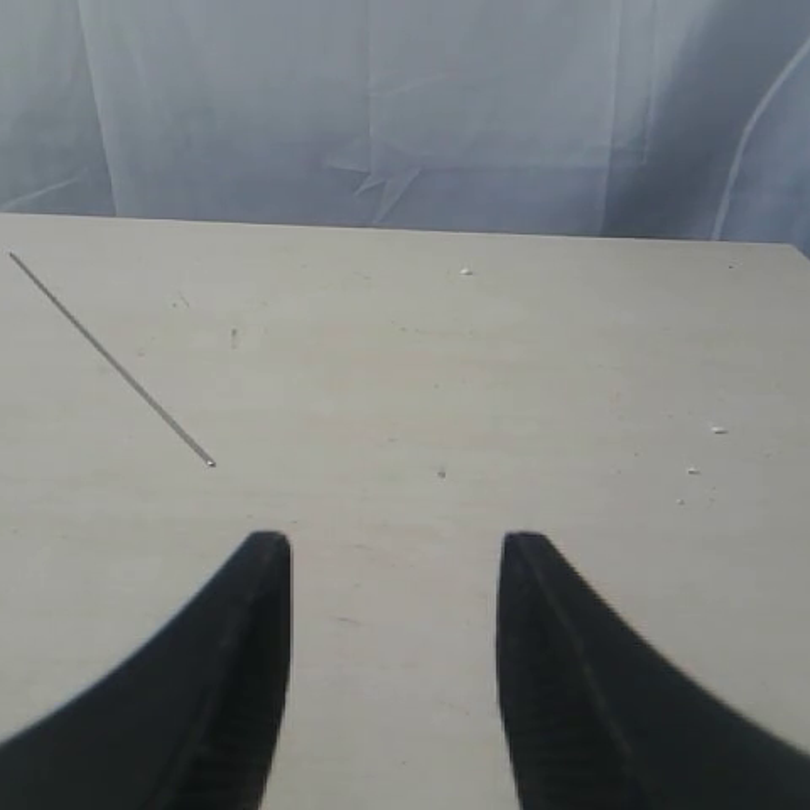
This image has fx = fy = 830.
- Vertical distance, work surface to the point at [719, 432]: 0.0 centimeters
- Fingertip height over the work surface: 17.9 centimeters
